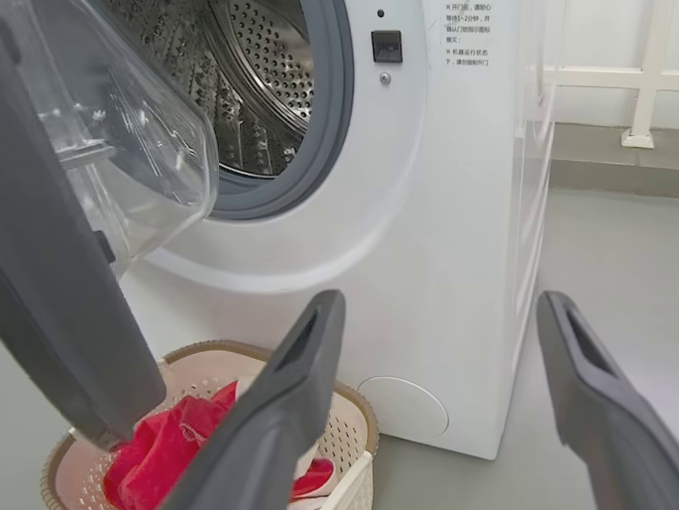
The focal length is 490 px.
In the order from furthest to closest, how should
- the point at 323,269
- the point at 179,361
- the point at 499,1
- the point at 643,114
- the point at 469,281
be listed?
1. the point at 643,114
2. the point at 179,361
3. the point at 323,269
4. the point at 469,281
5. the point at 499,1

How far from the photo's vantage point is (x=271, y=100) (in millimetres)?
771

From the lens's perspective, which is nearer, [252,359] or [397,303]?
[397,303]

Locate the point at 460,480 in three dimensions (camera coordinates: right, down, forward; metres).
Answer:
(0.132, 0.248, 0.534)

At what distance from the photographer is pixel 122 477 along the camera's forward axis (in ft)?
1.713

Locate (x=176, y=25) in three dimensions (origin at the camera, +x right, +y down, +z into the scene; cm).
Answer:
(-21.8, -31.0, 67.7)

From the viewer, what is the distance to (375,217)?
420mm

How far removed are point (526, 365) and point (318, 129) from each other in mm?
445

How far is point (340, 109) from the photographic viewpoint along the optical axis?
37.9cm

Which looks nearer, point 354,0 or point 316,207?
point 354,0

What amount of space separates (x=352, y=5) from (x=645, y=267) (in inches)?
28.87

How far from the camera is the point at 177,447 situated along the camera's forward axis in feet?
1.545

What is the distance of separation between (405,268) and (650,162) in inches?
32.97

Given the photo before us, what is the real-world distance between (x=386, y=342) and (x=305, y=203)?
0.154 m

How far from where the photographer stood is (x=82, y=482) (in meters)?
0.519

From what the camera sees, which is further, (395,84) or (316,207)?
(316,207)

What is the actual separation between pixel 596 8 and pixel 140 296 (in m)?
1.010

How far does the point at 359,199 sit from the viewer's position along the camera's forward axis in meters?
0.420

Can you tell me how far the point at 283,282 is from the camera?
508mm

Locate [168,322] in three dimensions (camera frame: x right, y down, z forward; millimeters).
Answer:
(-203, 80, 631)

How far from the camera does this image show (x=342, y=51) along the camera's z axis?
1.153 feet

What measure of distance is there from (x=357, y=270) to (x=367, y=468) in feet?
0.557

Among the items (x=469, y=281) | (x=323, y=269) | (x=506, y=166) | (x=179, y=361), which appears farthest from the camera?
(x=179, y=361)
